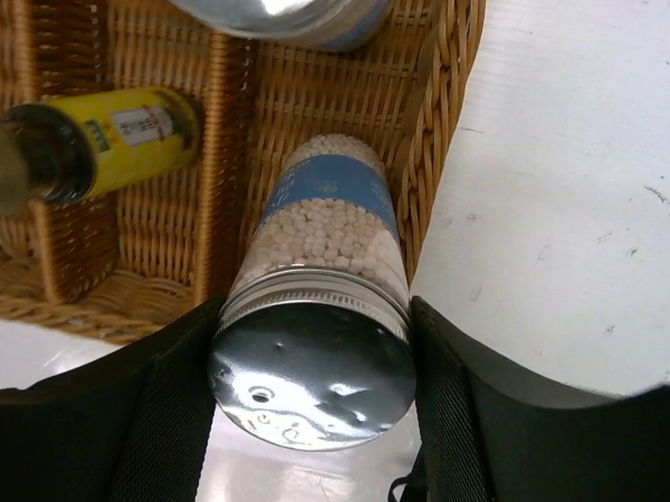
What's the distance to the spot at x=469, y=134 from the camera position? (Unit: cm) About 24.6 cm.
Let me know the depth of the spot at x=543, y=5. (Unit: cm) I'd say 21.8 cm.
What is the depth value of the spot at x=362, y=147? (Unit: cm) About 21.0 cm.
Which of the spot at x=208, y=466 and the tall silvery-white cylinder @ x=321, y=223 is at the greater distance from the camera? The more distant is the spot at x=208, y=466.
Assess if the spot at x=638, y=291 is at a larger distance from the camera than the spot at x=295, y=454. Answer yes or no. No
What is the depth value of the spot at x=193, y=498? (Unit: cm) I'd estimate 11.2 cm.
In the actual world, the spot at x=208, y=466 is how far from the tall silvery-white cylinder @ x=321, y=223? (Unit: cm) Best guess: 32.2 cm.
